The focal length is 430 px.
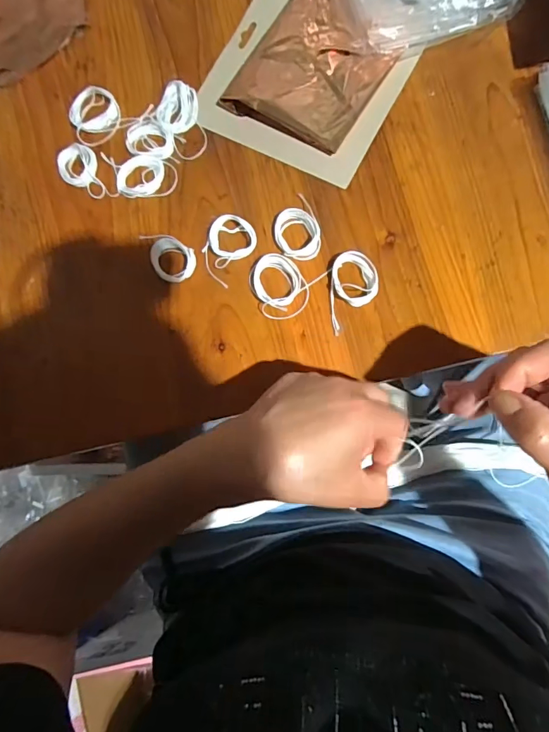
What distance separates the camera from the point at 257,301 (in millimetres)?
356

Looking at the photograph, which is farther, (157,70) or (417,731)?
(157,70)

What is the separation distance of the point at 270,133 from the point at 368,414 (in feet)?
0.857

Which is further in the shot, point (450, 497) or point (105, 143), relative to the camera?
point (450, 497)

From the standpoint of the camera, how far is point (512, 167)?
1.128 ft

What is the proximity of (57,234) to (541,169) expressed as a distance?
1.335 ft

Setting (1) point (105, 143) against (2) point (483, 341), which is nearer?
(2) point (483, 341)

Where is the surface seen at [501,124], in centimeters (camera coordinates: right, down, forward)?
(18.3, -19.4, 34.9)

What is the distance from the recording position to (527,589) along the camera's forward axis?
0.412m

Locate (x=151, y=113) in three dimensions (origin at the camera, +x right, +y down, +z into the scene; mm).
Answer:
(-110, -226, 388)

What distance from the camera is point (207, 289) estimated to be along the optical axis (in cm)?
36.4

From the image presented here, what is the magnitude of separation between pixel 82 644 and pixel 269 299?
0.915 m

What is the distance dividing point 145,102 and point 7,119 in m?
0.135

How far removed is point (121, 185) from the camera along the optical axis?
38.2 centimetres

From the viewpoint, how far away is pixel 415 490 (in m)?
0.491

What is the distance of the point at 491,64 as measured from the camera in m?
0.359

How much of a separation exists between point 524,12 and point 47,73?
42.3cm

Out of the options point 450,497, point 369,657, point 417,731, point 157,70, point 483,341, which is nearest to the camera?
point 417,731

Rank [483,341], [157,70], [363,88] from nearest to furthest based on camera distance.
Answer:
[483,341], [363,88], [157,70]

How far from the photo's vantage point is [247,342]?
35.4 centimetres

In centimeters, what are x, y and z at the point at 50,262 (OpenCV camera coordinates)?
(-19.9, -9.2, 38.6)

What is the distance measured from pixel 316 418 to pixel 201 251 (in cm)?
19.0

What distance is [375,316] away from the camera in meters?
0.342
